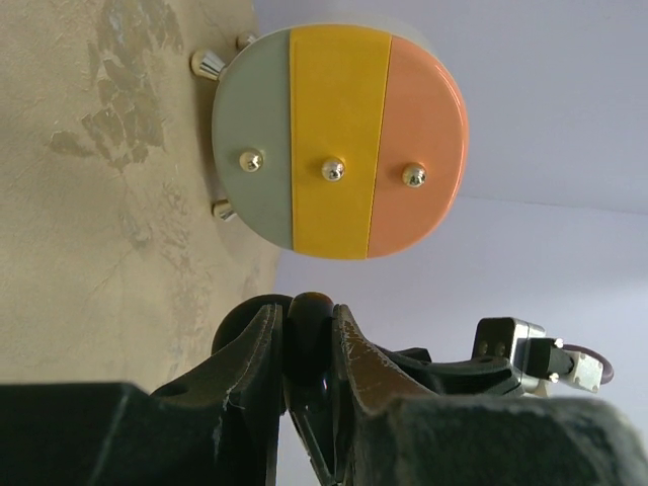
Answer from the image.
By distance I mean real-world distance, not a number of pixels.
**how far the point at [242, 448] from the point at [270, 93]**
roughly 31.1 cm

**Depth ordering question: the point at [270, 93] in front of the point at [624, 55] relative to the camera? Reply YES or NO.**
YES

**Check whether the distance from the camera to the point at [242, 448] exceeds 3.2 cm. Reply YES or NO.**
YES

